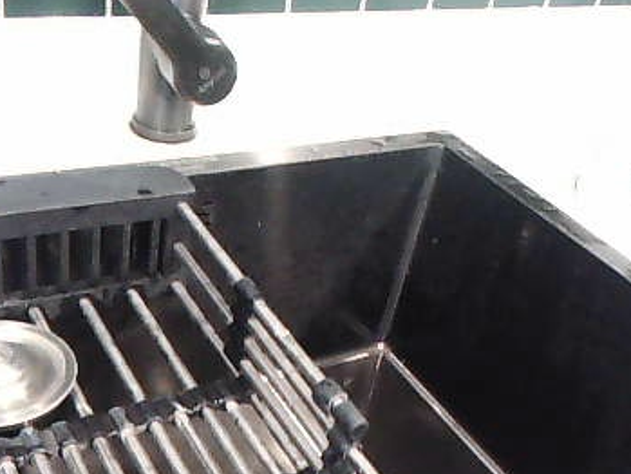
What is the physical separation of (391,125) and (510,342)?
206 millimetres

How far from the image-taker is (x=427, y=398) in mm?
711

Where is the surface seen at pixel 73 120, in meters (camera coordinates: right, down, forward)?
(-0.174, -0.083, 0.598)

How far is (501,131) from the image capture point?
0.726m

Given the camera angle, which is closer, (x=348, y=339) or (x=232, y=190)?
(x=232, y=190)

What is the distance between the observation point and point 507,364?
0.636 m

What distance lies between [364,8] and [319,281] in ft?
0.822

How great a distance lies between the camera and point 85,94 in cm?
62.8

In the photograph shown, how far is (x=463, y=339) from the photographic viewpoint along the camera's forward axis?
674 mm

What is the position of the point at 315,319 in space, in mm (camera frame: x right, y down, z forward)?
(0, 70, 695)

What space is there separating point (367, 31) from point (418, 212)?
0.587 ft

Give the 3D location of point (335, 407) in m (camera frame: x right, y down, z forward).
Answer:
(0.010, 0.085, 0.400)

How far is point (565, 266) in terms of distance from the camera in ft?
1.912

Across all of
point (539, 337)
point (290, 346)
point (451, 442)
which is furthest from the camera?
point (451, 442)

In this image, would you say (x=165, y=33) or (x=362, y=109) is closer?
(x=165, y=33)

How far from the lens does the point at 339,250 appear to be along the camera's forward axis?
26.19 inches

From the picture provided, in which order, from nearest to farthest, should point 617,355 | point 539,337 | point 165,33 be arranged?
point 165,33 → point 617,355 → point 539,337

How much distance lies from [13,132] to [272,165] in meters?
0.177

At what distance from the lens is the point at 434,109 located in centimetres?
74.1

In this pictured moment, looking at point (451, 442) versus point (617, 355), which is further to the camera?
point (451, 442)

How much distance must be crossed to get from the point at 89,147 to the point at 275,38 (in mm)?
210

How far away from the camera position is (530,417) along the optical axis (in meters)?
0.621

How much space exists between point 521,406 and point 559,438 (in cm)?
4.0
